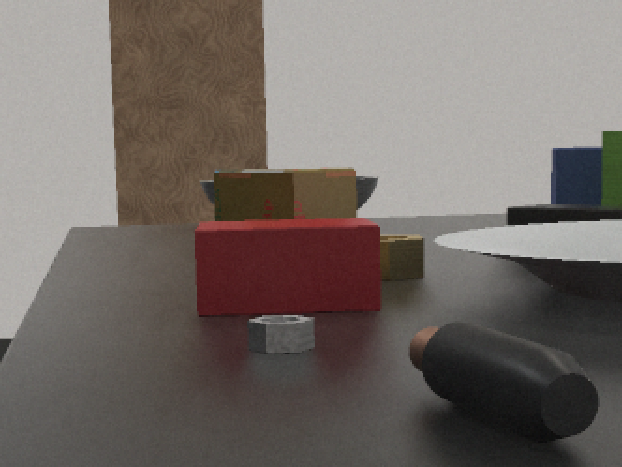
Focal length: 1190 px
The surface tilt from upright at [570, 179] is 0 degrees.
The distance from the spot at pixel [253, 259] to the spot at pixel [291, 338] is 6.6 centimeters.
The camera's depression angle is 4 degrees.
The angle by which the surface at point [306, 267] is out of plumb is 0 degrees.
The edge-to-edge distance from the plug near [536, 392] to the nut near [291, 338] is 4.6 centimeters.
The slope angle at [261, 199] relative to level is 90 degrees.
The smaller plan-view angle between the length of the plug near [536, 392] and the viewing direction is 17 degrees.
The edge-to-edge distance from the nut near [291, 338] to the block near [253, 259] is 5.2 centimeters.
